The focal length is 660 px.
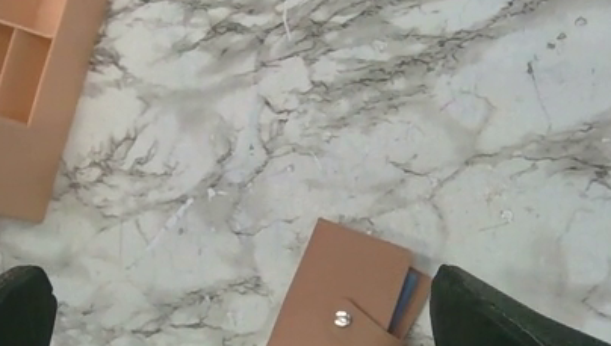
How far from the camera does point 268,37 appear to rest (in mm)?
486

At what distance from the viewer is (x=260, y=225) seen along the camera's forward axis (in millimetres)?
455

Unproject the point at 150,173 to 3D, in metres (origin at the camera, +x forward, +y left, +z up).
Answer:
(0.522, 0.125, 0.000)

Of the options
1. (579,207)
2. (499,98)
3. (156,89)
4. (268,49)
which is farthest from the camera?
(156,89)

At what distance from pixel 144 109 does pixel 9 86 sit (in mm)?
126

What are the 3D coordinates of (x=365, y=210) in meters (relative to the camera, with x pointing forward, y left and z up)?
(0.416, -0.037, -0.024)

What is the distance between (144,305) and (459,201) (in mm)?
254

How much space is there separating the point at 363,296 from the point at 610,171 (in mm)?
147

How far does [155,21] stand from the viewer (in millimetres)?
556

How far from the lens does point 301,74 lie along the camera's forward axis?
464 mm

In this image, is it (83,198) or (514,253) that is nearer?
(514,253)

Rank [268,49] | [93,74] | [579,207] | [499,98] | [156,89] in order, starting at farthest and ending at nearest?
1. [93,74]
2. [156,89]
3. [268,49]
4. [499,98]
5. [579,207]

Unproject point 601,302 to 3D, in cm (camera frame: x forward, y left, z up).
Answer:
(33.7, -14.8, -6.6)

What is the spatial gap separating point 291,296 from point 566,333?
0.316 metres

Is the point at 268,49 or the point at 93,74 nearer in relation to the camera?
the point at 268,49

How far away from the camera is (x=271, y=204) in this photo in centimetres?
45.4

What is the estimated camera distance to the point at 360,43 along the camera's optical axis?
0.444 m

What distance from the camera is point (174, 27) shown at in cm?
54.2

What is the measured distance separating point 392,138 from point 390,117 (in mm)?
14

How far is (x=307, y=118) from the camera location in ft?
1.488

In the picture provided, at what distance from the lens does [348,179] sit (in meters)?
0.427

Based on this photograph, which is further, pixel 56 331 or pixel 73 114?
pixel 73 114

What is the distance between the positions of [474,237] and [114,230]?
29.5 cm
